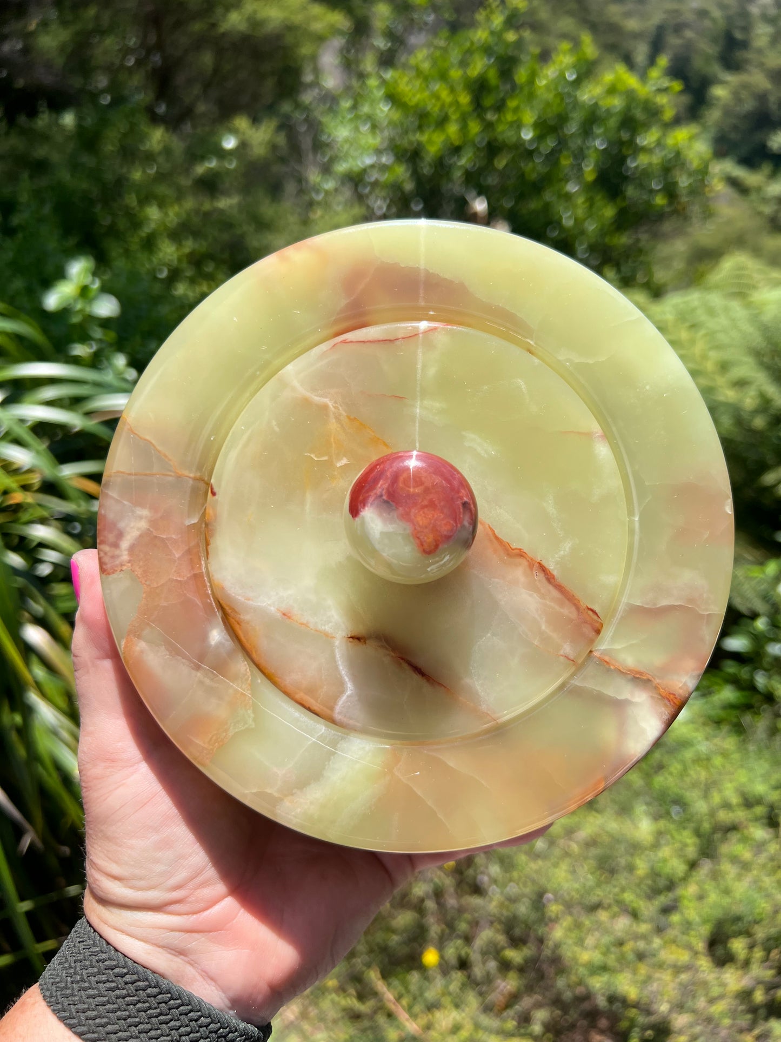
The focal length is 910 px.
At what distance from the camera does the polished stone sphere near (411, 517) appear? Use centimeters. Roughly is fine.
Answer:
Around 23 cm.
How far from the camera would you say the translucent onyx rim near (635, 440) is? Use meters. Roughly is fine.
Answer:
Estimated at 0.26 m.
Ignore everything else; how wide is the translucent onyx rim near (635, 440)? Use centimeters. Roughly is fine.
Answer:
It's about 17 cm across.
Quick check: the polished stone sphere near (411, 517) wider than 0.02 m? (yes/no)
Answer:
Yes.
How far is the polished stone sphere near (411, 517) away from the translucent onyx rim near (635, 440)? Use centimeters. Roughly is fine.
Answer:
Roughly 7 cm.
